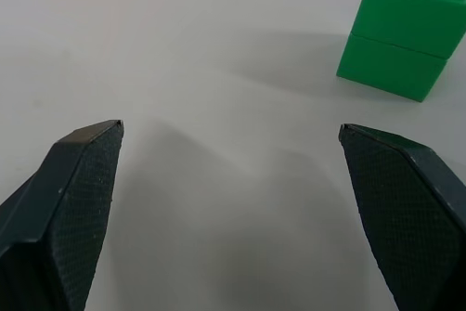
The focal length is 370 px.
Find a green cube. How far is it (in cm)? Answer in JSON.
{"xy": [399, 71], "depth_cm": 12.9}
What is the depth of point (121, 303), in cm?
8.4
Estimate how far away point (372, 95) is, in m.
0.14
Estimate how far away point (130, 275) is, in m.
0.09
